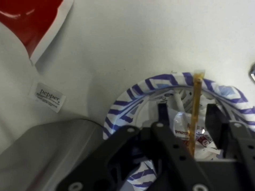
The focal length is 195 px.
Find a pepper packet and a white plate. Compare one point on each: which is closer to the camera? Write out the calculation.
Pepper packet: pixel (48, 97), depth ~ 21.7 cm
White plate: pixel (142, 90), depth ~ 16.3 cm
Depths: 16.3 < 21.7
Closer: white plate
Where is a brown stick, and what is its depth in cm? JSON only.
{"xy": [196, 103], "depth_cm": 15.8}
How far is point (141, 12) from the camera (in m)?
0.171
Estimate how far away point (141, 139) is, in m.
0.120
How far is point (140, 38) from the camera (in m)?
0.181
